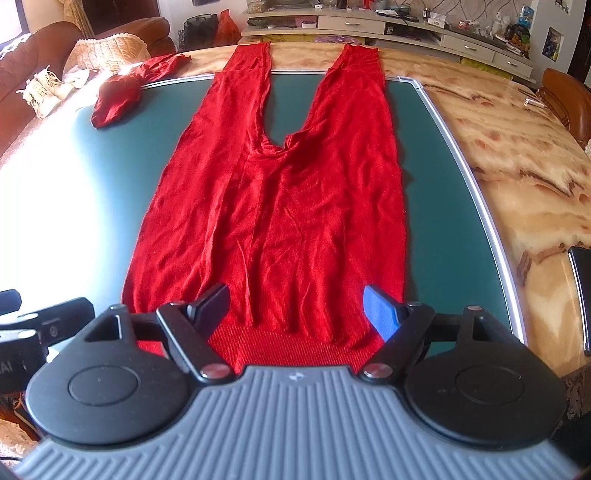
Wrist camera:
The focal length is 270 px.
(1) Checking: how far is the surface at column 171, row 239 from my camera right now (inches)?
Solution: 10.6 in.
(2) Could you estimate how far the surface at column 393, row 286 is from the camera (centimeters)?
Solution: 23.5 cm.
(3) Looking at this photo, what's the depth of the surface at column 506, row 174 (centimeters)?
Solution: 34.8 cm.
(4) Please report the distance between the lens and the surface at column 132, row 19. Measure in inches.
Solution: 65.9 in.
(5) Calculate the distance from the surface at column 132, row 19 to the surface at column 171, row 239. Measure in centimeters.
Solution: 281.6 cm.
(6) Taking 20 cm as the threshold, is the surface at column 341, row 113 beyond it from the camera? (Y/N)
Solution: Y.
